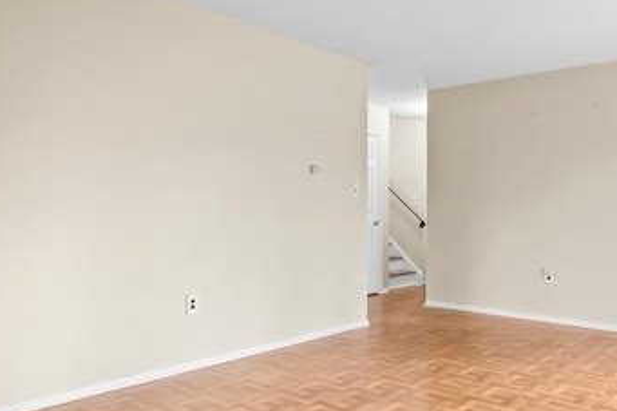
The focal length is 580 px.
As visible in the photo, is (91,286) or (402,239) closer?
(91,286)

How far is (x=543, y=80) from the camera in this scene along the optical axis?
5484 millimetres

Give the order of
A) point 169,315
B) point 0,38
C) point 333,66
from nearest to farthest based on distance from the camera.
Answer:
point 0,38 < point 169,315 < point 333,66

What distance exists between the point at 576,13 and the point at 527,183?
2.10 m

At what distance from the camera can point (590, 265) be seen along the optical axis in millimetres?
5154

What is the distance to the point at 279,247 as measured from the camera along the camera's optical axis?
471cm

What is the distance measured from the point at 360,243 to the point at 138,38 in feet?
8.95

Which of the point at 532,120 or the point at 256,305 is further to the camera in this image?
the point at 532,120

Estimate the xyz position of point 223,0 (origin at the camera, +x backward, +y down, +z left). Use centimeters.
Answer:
(-393, -138, 56)

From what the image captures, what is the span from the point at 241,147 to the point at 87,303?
1553mm

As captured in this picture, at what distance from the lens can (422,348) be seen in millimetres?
4490

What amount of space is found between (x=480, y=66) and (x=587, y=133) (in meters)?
1.18

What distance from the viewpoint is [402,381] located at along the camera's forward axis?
365 cm

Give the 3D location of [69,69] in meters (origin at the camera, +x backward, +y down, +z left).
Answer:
(-3.44, -0.78, 1.36)

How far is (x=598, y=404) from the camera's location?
10.2ft

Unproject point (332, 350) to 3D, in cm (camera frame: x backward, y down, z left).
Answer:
(-452, 113, -20)

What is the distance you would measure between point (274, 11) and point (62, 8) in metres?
1.38

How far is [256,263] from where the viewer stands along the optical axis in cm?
451

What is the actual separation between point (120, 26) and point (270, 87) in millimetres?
1295

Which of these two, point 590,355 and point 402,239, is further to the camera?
point 402,239

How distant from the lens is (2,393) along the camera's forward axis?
10.4ft

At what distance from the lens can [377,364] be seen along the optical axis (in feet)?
13.3

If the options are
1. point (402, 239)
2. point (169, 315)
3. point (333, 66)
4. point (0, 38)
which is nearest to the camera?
point (0, 38)
